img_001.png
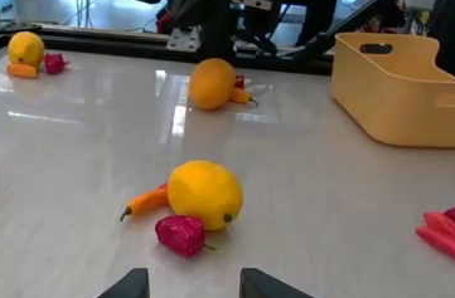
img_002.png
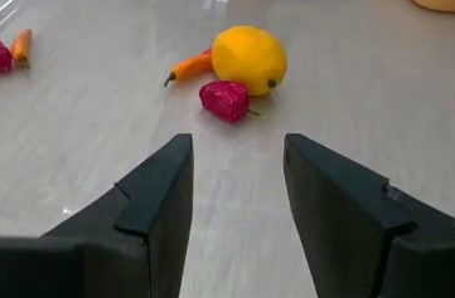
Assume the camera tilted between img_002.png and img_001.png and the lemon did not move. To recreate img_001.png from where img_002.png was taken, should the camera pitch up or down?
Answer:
Up.
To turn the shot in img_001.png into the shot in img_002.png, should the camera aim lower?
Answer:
Yes.
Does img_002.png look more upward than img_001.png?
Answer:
No.
